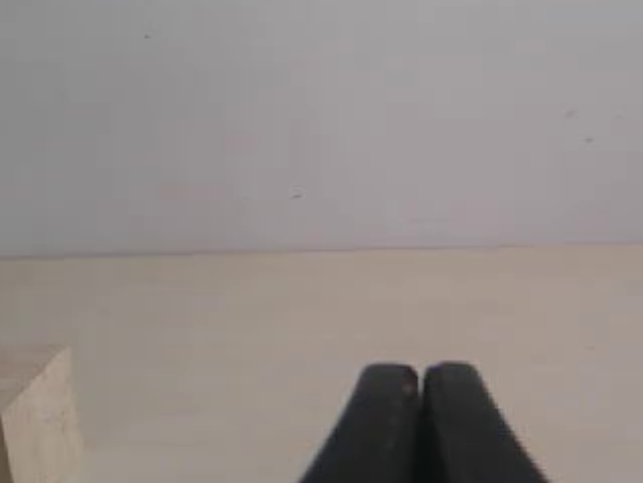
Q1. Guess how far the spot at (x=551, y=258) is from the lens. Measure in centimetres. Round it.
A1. 67

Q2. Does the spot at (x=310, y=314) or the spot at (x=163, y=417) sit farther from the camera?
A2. spot at (x=310, y=314)

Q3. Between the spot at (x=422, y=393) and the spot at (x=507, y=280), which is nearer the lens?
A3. spot at (x=422, y=393)

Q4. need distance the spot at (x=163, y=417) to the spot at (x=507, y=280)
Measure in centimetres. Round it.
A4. 24

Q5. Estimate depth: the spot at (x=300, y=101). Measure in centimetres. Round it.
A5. 66

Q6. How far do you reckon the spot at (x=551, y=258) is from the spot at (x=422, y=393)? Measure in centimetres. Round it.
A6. 58

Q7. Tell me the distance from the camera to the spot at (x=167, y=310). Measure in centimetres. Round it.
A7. 65

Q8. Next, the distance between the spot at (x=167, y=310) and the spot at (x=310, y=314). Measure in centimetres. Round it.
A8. 9

